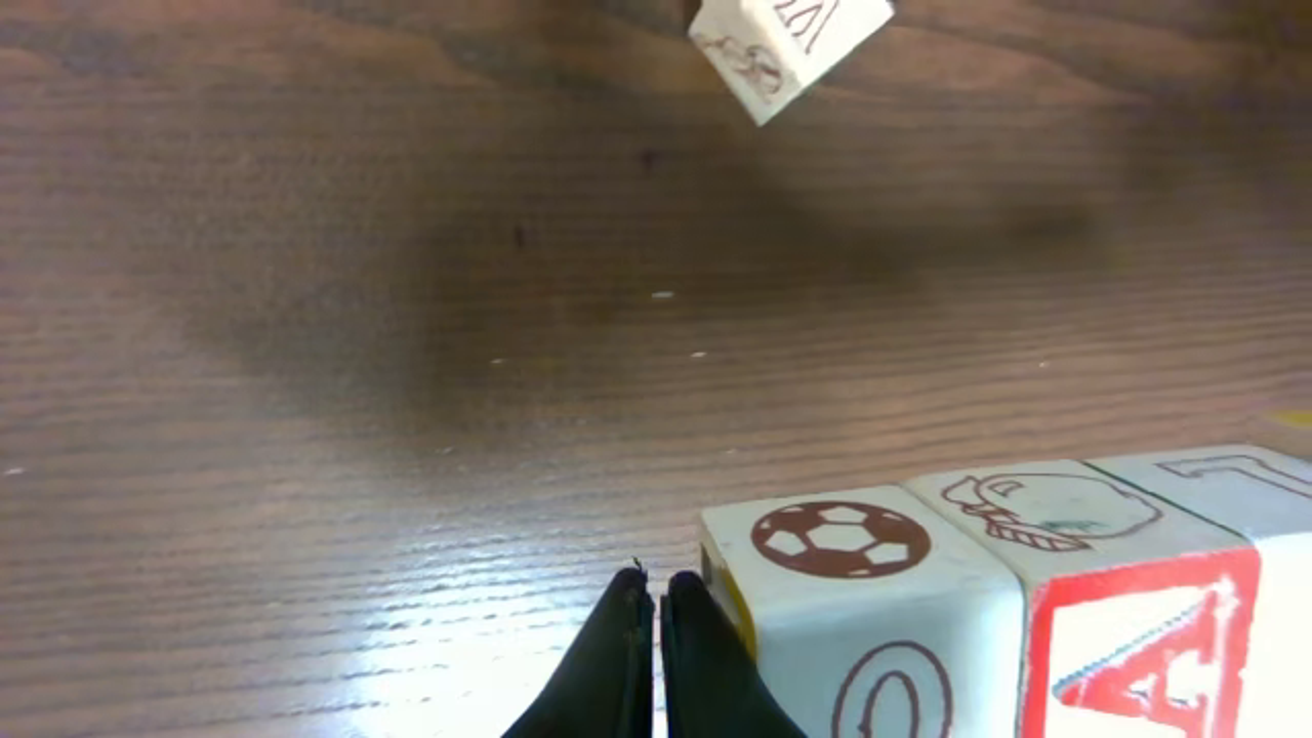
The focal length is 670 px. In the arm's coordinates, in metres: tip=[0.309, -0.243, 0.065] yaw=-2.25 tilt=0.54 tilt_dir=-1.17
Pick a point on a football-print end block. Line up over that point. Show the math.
Football-print end block: at (862, 595)
Going straight down, the gripper lands at: (575, 511)
Error right in the image: about 0.018 m
Error up in the image: about 0.008 m (measured in the arm's xy plane; from this camera angle, the point appears below the landing spot)
Image right, in the arm's axes = (cos(yaw), sin(yaw)) = (cos(-2.25), sin(-2.25)) = (-0.628, -0.778)
Image up, in the arm's axes = (-sin(yaw), cos(yaw)) = (0.778, -0.628)
Move = error right * image right + error up * image up = 0.018 * (-0.628, -0.778) + 0.008 * (0.778, -0.628) = (-0.005, -0.019) m
New position = tip + move = (0.309, -0.243) + (-0.005, -0.019) = (0.304, -0.262) m
Distance to move = sqrt((-0.005)^2 + (-0.019)^2) = 0.01965 m
Lined up before the move (within 0.02 m)? 0.01965 < 0.02, so yes
